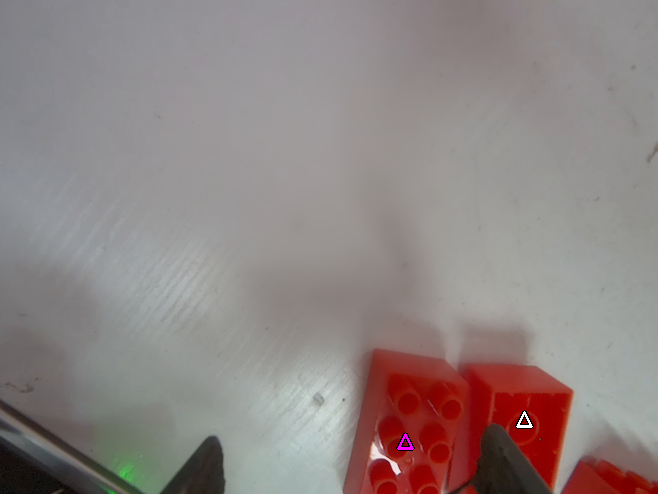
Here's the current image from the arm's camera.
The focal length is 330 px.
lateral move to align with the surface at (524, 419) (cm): right by 7.5
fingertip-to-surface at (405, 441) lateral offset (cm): right by 3.0
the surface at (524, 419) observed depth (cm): 12.3
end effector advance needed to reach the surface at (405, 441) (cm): 1.7
